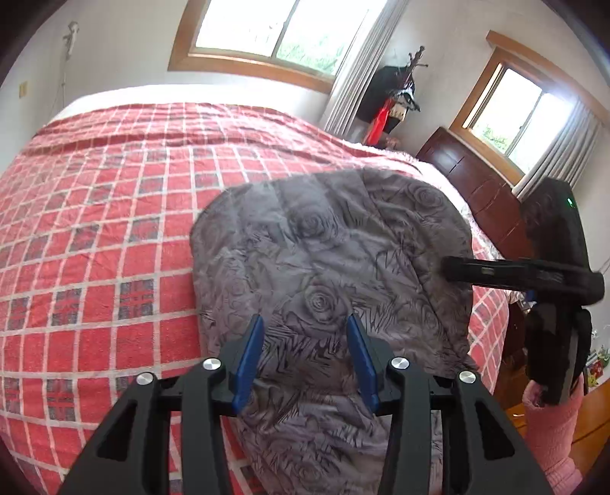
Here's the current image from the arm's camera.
From where this photo was taken, how far away is the garment at <327, 259>?
Answer: 18 cm
Estimate how far from the lens the spot at pixel <239, 164> is.
Answer: 41 cm
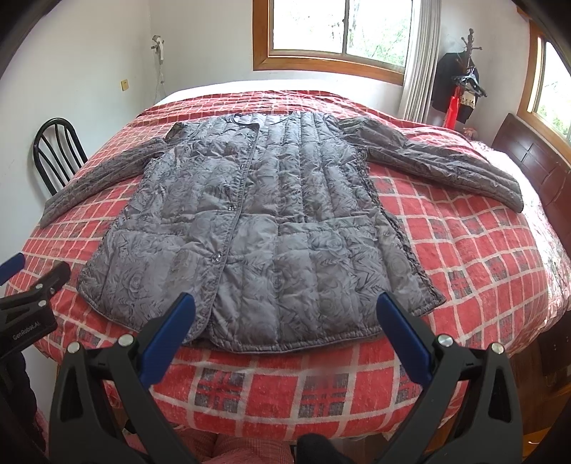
From where this photo was taken, how far away is the spot at pixel <215, 256>?
Answer: 23 cm
Estimate how far from the lens the spot at pixel <418, 373> is.
Answer: 6 cm
